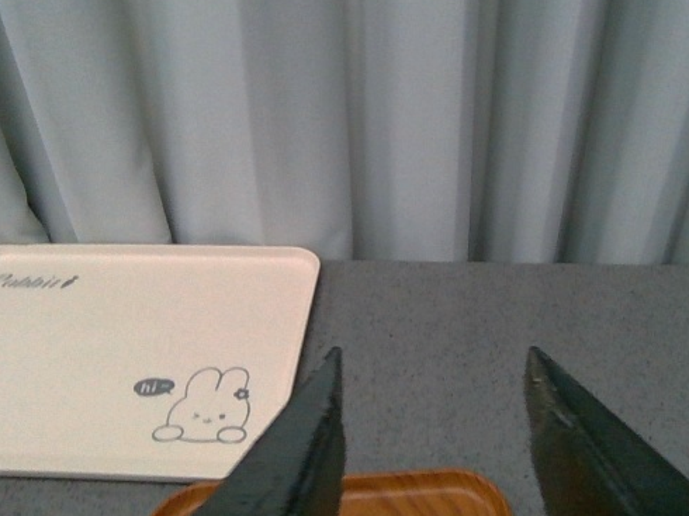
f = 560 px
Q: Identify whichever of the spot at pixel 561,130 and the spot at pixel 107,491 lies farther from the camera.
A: The spot at pixel 561,130 is farther.
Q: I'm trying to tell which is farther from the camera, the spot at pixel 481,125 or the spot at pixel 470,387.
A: I think the spot at pixel 481,125.
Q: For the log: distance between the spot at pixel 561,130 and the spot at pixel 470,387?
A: approx 24.6 centimeters
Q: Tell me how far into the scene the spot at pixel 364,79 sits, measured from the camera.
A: About 49.1 centimeters from the camera.
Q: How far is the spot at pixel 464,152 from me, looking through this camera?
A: The camera is 51.0 centimeters from the spot at pixel 464,152.
